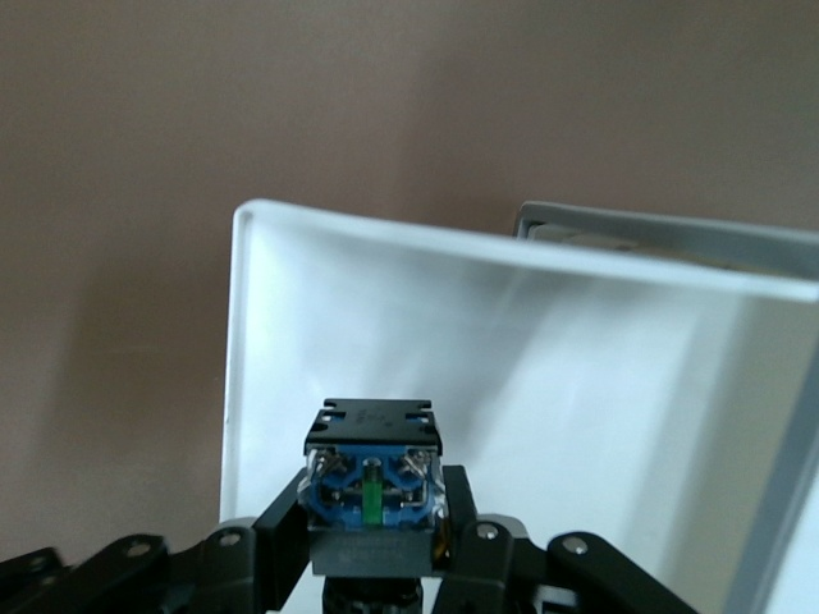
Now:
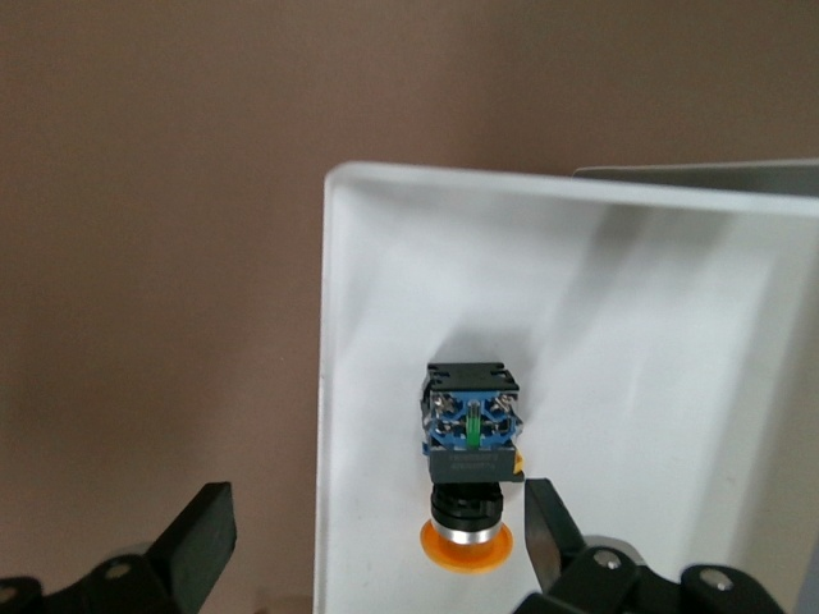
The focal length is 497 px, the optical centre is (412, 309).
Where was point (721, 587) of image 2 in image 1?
on the gripper
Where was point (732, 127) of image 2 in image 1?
[674, 171]
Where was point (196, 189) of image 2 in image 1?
[128, 198]
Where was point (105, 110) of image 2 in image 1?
[30, 107]
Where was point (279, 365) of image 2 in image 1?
[211, 385]
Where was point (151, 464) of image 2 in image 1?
[65, 485]
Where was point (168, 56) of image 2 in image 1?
[103, 57]
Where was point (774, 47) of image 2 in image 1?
[714, 100]
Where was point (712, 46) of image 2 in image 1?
[657, 93]
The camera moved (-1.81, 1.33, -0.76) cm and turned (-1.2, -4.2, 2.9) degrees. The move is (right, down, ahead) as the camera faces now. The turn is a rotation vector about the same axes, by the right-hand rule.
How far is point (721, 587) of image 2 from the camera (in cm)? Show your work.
Same point in image 1: it moves with the camera, so can't triangulate
Depth by eye ≈ 9.2 cm
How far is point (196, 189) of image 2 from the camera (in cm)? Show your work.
Same point in image 1: (128, 198)
Lens distortion: small
Without the rotation = (128, 198) rotated by (1.2, 4.2, -2.9) degrees = (168, 205)
Parallax in x = 168 - 196 = -28 px
Pixels from centre = 168 - 412 = -244 px
Depth = (focal length * move right - pixels from centre * move ahead) / parallax = (497 * (-1.81) - (-244) * (-0.76)) / (-28) = (-899.57 - 185.44) / (-28) = -1085.01 / (-28) = 38.8 cm
